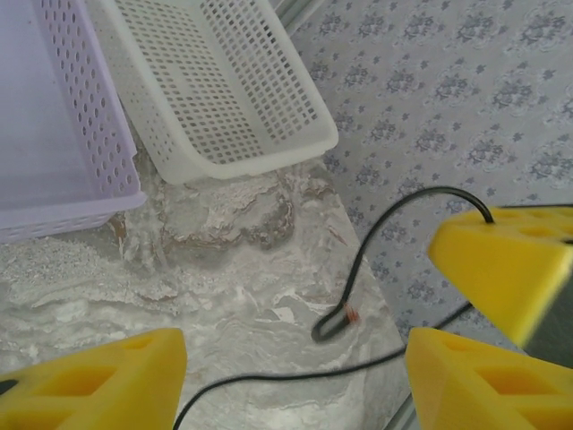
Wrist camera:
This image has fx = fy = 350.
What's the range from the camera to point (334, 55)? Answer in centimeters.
67.0 centimeters, roughly.

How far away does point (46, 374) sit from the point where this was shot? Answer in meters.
0.067 meters or so.

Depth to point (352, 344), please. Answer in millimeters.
That's 501 millimeters.

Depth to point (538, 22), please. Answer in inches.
Estimated at 18.5 inches.

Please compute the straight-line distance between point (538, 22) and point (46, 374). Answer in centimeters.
approx 62.7 centimeters

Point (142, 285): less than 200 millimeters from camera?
no

